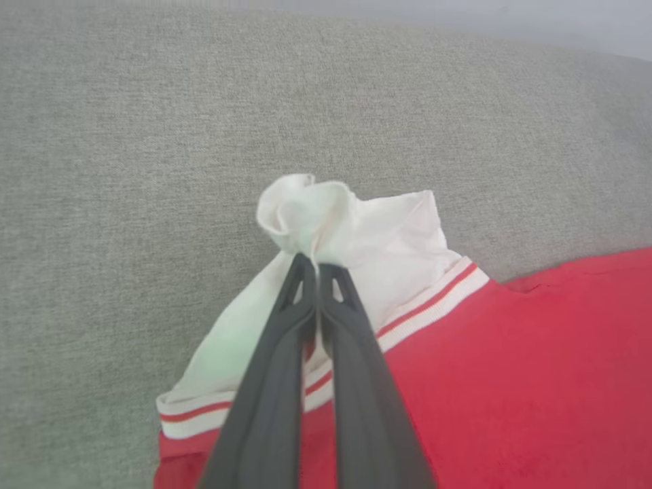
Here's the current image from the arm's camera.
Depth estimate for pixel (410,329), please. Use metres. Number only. 0.171
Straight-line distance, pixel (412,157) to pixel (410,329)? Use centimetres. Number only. 10.6
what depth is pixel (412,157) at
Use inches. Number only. 8.2
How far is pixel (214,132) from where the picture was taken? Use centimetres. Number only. 18.2
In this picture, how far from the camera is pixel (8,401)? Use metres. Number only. 0.132
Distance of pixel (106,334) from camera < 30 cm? Yes.
